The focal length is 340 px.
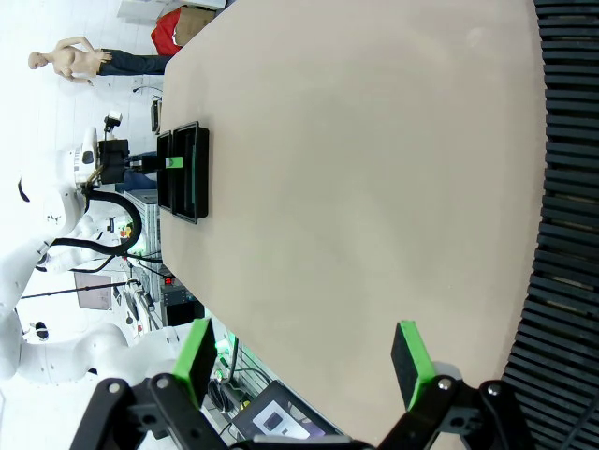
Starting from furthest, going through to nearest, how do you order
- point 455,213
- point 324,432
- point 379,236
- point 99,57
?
point 99,57 > point 324,432 > point 379,236 > point 455,213

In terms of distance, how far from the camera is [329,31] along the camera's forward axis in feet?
1.04

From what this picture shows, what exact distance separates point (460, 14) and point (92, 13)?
3832mm

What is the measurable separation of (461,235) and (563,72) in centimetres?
13.9

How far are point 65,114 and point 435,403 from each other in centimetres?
359.7

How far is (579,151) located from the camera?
13.6 cm

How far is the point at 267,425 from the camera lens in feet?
2.12

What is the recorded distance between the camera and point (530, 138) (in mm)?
178

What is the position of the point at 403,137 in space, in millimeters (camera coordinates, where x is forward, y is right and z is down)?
(264, 88, -80)

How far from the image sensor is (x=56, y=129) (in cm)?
253.6

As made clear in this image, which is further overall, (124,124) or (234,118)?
(124,124)

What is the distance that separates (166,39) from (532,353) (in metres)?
3.30

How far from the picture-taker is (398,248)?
28.0cm

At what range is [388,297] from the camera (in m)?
0.29

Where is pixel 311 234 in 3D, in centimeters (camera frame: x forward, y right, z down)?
(37.5, 1.4, 0.2)

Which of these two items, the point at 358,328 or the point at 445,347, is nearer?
the point at 445,347

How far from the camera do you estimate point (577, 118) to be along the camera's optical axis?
13.3 centimetres

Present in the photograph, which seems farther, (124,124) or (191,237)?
(124,124)

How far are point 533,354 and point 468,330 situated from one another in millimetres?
66

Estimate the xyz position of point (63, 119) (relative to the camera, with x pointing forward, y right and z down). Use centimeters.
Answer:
(255.8, -229.6, -110.8)

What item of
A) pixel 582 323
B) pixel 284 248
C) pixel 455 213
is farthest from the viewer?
pixel 284 248

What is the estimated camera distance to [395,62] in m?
0.26

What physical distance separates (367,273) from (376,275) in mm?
11
